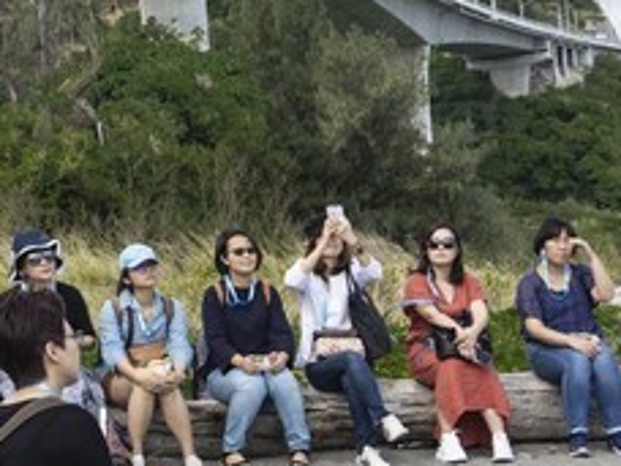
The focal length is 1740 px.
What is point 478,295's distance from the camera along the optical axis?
37.3 feet

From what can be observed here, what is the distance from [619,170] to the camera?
88.1 feet

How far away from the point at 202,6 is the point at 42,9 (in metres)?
5.44

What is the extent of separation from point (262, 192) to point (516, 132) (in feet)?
118

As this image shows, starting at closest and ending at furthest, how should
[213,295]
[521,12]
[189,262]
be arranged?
1. [213,295]
2. [189,262]
3. [521,12]

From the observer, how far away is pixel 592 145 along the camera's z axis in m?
53.1

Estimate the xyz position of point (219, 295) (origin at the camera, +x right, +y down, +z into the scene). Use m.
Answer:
(-0.58, 0.40, 11.05)

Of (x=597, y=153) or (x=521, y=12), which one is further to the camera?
(x=521, y=12)

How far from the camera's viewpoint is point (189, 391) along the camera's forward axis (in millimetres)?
11576

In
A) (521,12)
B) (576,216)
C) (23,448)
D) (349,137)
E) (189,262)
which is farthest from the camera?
(521,12)

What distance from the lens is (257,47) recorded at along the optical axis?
26674 millimetres

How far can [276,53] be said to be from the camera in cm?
2627

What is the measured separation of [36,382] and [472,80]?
2513 inches

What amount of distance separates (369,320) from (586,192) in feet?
131

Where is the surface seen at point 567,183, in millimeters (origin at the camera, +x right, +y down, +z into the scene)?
(7461, -1407, 51749)

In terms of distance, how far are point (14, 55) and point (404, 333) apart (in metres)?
16.4

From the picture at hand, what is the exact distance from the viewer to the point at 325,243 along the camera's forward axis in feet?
36.8

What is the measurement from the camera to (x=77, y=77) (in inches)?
990

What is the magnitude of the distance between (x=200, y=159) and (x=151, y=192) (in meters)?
1.20

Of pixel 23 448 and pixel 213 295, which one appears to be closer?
pixel 23 448

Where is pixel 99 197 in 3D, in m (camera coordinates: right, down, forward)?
(-2.45, -0.42, 20.19)

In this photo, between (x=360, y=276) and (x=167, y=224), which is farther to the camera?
(x=167, y=224)

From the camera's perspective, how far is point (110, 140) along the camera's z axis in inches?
843
